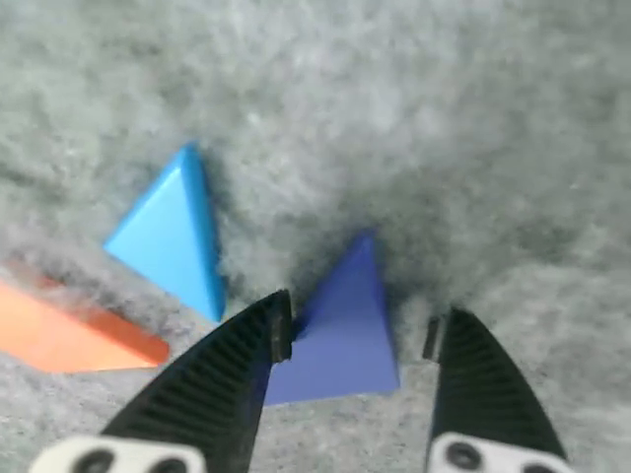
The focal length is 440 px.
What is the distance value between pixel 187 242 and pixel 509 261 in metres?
0.076

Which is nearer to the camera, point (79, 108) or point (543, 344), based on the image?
point (79, 108)

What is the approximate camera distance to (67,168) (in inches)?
4.07

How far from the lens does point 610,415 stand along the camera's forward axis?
131 millimetres

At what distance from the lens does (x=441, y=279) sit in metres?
0.112

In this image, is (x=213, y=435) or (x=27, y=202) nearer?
(x=213, y=435)

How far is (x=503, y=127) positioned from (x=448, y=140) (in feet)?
0.035

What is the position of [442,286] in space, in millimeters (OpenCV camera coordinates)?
(30, 13, 113)

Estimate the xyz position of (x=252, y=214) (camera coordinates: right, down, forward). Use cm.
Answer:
(-1.7, -0.5, 10.7)

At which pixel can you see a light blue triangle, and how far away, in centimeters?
(168, 236), 10.2 centimeters

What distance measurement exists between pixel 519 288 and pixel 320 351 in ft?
0.174

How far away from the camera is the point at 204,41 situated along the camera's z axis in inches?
3.35

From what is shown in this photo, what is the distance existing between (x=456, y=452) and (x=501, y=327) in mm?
52

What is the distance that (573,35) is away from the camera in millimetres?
78

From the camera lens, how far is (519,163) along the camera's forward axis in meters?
0.092

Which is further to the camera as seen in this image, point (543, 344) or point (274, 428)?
point (274, 428)

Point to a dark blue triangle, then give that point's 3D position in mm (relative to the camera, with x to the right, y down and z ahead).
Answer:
(340, 340), at (4, 27, 117)

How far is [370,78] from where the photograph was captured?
0.087 meters

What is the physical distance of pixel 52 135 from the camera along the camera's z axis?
0.325 feet
